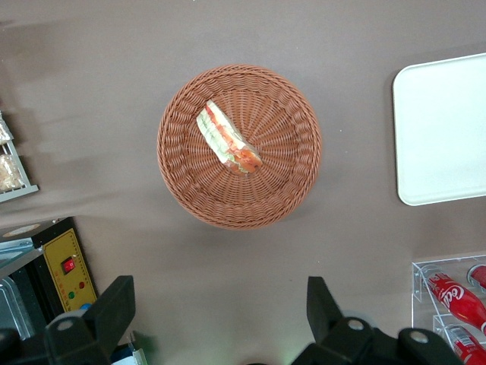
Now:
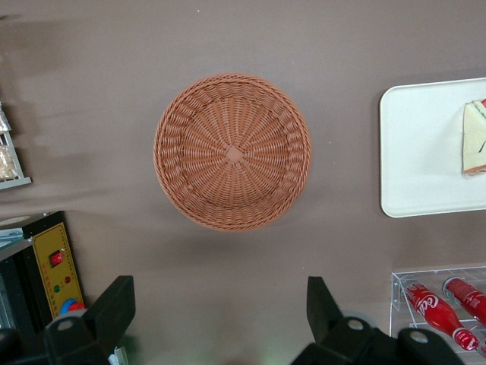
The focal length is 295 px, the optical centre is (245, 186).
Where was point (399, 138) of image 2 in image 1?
[415, 121]
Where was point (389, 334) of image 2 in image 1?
[412, 325]
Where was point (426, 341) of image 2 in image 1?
on the gripper
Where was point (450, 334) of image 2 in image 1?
[478, 327]
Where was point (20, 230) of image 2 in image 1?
[29, 239]
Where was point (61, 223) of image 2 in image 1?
[71, 230]
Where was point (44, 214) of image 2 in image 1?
[53, 222]
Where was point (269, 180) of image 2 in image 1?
[278, 174]
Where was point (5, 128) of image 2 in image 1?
[8, 137]
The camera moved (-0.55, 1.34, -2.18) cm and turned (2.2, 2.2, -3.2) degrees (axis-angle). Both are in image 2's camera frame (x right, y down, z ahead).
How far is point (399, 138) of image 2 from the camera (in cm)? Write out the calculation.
Match in image 1: (415, 121)
Lens distortion: small
With the camera's turn undone = (415, 121) rotated by (-2.2, -2.2, 3.2) degrees = (402, 143)
Disparity in y = 143 - 138 = 5 px, too small to triangulate
Depth ≈ 59.1 cm
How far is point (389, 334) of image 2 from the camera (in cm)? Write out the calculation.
Match in image 1: (412, 325)
Lens distortion: small
With the camera's turn undone = (412, 325) rotated by (-2.2, -2.2, 3.2) degrees = (392, 345)
Disparity in y = 345 - 334 = 11 px
Pixels from centre = 345 - 186 = 159 px
Depth = (focal length × move down - pixels from centre × move ahead) / disparity = (295 × 1.34 - 159 × (-2.18)) / 11 = (395.3 - (-346.62)) / 11 = 741.92 / 11 = 67.4 cm
